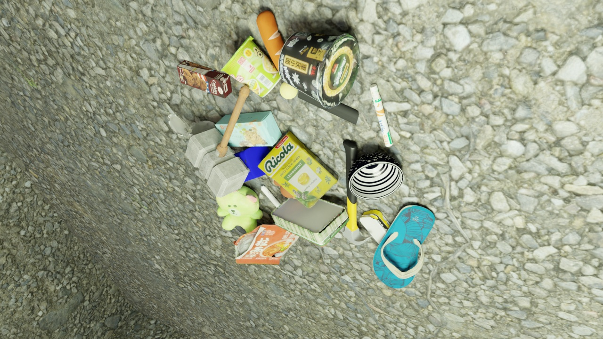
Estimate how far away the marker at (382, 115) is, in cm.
89.6
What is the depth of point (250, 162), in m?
1.132
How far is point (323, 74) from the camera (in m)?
0.771
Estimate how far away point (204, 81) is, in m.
1.075
